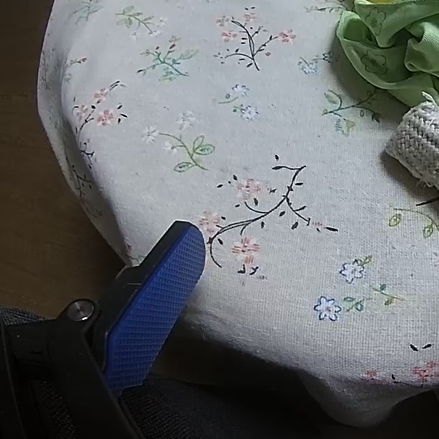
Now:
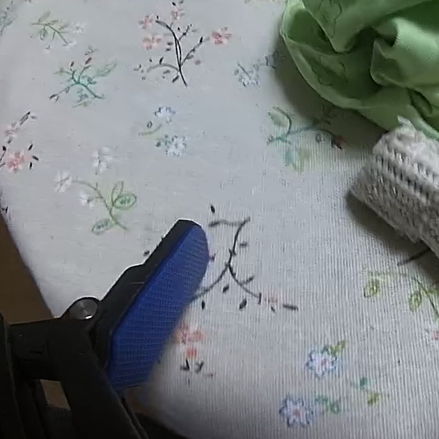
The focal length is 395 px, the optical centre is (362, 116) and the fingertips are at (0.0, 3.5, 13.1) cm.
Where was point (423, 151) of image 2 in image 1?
out of view
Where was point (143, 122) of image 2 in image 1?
[222, 94]
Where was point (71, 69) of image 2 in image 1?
[156, 51]
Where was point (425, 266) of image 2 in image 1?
[437, 209]
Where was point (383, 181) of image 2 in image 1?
[409, 138]
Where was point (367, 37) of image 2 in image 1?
[403, 36]
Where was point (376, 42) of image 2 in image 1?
[410, 40]
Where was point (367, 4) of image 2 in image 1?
[404, 12]
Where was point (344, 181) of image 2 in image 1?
[380, 144]
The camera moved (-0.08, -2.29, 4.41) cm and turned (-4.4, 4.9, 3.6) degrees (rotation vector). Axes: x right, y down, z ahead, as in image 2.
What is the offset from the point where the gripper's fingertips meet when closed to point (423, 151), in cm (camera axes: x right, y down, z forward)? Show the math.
Match in image 1: out of view, so can't triangulate
Estimated depth ≈ 11.3 cm
Right of the camera = (x - centre x) * depth / focal length = (423 - 362) * 11.3 / 395 = 1.7 cm
Down from the camera = (y - centre y) * depth / focal length = (151 - 116) * 11.3 / 395 = 1.0 cm
From the fingertips = (right, down, depth) - fingertips = (1.7, 1.0, 11.3) - (0.0, 3.5, 13.1) = (1.7, -2.5, -1.8) cm
Between the fingers? no
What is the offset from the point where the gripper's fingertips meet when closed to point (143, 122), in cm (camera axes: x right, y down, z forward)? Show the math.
Match in image 1: (222, 94)
Lens distortion: large, but it mostly cancels out here
Without the rotation = (222, 94) rotated by (4.4, -4.9, -3.6) degrees = (179, 72)
Shift in y = 72 - 122 = -50 px
Pixels from centre = 72 - 116 = -44 px
Depth = (focal length * move down - pixels from centre * move ahead) / shift = (395 * (-2.29) - (-44) * 4.41) / (-50) = (-904.55 - (-194.04)) / (-50) = -710.51 / (-50) = 14.2 cm
Right of the camera ≈ -8.9 cm
Down from the camera ≈ 0.2 cm
From the fingertips = (right, down, depth) - fingertips = (-8.9, 0.2, 14.2) - (0.0, 3.5, 13.1) = (-8.9, -3.3, 1.1) cm
Between the fingers? no
